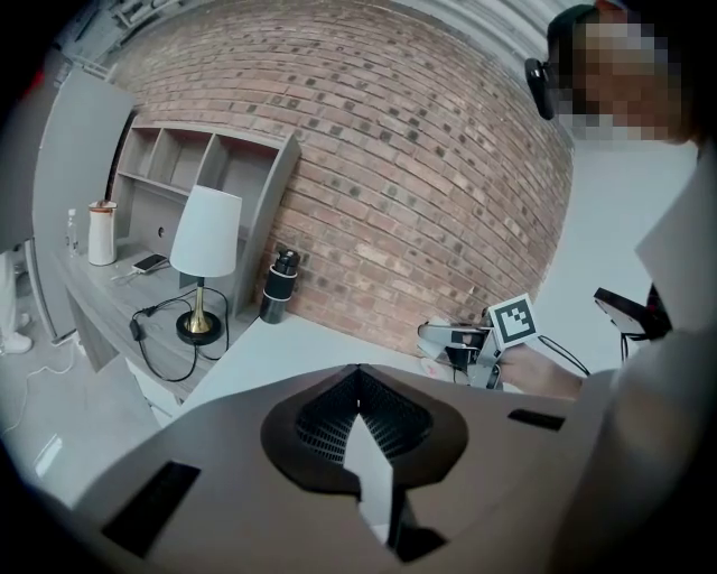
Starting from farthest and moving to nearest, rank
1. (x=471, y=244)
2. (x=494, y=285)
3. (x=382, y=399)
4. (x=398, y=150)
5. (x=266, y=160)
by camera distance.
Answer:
(x=494, y=285) → (x=471, y=244) → (x=398, y=150) → (x=266, y=160) → (x=382, y=399)

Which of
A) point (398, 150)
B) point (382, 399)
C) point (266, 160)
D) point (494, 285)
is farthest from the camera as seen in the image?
point (494, 285)

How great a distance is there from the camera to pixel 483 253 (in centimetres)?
62.8

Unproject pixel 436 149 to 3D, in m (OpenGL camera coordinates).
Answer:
(0.298, 0.502, -0.500)

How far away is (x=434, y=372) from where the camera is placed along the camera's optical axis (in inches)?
26.50

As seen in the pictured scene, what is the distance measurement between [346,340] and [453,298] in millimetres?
490

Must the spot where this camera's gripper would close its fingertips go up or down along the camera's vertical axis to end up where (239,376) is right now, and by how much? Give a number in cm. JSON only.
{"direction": "down", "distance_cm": 16.0}

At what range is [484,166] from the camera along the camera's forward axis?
1.700ft

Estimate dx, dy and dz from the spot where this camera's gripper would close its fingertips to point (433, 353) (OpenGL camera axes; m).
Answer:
(0.136, -0.078, -0.179)

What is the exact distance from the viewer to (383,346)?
2.387 feet

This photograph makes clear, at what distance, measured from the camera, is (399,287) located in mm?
649

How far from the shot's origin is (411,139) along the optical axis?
487 millimetres

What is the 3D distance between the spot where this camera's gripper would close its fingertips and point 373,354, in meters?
0.583

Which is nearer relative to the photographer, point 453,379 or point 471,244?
point 471,244

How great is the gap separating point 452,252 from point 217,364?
2.733 feet

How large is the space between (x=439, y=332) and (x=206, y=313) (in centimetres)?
61.0

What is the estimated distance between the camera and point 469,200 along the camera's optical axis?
1.837 ft

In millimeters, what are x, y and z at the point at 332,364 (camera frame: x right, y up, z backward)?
(-77, -256, -501)

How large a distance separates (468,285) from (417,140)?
621 millimetres

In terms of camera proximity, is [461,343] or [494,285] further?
[494,285]

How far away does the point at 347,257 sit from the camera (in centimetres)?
60.4

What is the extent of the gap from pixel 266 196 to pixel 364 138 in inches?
15.37

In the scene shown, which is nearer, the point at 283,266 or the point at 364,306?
the point at 283,266

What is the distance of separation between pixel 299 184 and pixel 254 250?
27.1 cm

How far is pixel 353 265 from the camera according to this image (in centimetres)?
61.3

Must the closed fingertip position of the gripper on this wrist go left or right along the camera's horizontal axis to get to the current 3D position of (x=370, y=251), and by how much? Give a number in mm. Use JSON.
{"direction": "right", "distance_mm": 42}

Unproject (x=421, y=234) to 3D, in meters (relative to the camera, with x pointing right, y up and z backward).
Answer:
(0.243, 0.183, -0.593)
